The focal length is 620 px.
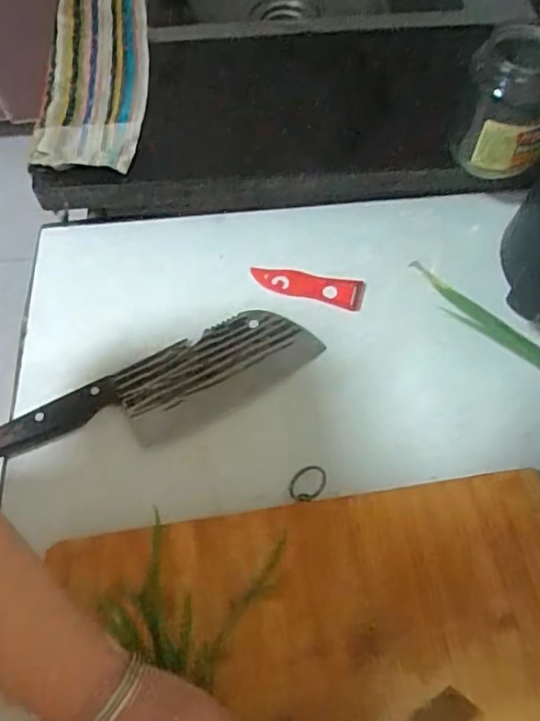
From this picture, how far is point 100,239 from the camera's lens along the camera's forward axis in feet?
2.037

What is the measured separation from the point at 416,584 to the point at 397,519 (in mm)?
43

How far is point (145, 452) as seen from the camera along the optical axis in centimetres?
50.6

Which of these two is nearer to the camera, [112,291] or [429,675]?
[429,675]

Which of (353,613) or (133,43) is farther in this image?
(133,43)

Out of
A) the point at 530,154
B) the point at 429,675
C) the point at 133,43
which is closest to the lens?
the point at 429,675

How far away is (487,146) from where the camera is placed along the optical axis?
0.506 meters

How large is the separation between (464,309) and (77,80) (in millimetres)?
436

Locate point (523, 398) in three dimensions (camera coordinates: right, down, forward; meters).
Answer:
(0.197, 0.029, 0.493)

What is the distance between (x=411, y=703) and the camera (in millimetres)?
406

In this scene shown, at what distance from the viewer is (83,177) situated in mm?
556

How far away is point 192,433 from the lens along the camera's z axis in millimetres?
510

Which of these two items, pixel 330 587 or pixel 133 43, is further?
pixel 133 43

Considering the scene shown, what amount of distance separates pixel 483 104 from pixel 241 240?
0.808 feet

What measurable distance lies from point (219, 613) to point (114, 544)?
9.0 centimetres

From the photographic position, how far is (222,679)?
1.365 feet

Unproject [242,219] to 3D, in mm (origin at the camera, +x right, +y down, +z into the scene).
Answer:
(-27, -143, 615)

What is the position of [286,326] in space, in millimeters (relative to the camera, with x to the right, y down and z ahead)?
(15, -31, 553)

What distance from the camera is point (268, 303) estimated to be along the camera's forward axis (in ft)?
1.847

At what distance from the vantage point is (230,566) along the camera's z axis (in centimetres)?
44.4

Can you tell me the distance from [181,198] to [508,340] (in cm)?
32.2

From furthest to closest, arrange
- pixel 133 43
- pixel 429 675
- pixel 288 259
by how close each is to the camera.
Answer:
pixel 133 43 → pixel 288 259 → pixel 429 675

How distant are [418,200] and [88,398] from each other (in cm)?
36.8
